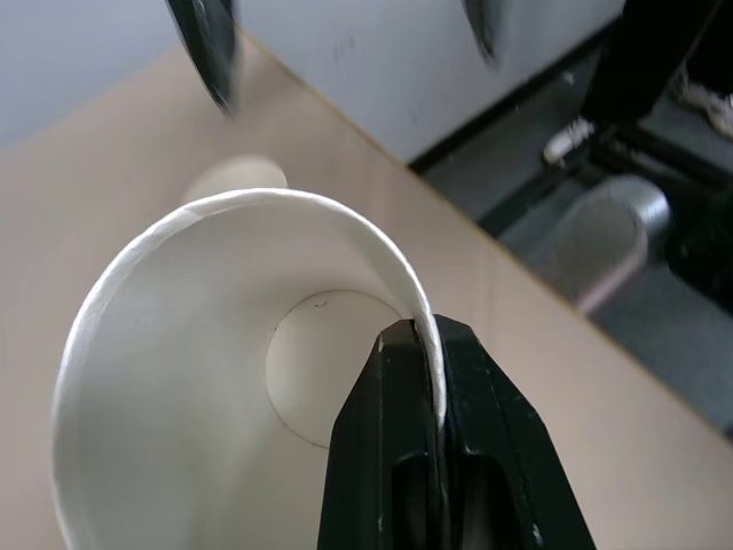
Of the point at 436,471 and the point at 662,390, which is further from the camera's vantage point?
the point at 662,390

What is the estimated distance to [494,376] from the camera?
6.9cm

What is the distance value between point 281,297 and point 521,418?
0.275 ft

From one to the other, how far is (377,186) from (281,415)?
247mm

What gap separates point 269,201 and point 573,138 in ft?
3.99

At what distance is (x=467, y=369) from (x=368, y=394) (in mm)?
16

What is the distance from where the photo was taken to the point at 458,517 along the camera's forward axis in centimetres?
6.2

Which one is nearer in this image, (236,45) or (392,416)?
(392,416)

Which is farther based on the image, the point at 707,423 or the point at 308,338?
the point at 707,423

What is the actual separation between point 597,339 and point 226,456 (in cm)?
23.1

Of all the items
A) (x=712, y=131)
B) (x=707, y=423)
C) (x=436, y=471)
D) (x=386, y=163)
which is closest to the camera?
(x=436, y=471)

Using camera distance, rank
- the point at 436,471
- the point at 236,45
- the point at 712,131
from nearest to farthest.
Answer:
1. the point at 436,471
2. the point at 236,45
3. the point at 712,131

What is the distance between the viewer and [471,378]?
0.07 m

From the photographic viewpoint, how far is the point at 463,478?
0.198ft

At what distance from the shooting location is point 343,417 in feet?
0.22

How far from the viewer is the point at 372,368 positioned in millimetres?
72

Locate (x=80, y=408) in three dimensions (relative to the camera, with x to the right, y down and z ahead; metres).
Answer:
(-0.049, 0.022, 0.076)

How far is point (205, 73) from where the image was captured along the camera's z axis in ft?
0.36

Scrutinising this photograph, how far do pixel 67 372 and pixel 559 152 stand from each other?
1204mm

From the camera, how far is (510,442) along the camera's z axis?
0.06 m

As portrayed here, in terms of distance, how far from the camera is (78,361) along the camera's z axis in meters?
0.08

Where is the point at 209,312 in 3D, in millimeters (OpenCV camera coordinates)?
(-38, 8, 108)

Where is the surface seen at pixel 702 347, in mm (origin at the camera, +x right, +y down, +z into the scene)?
(667, 141, 885)
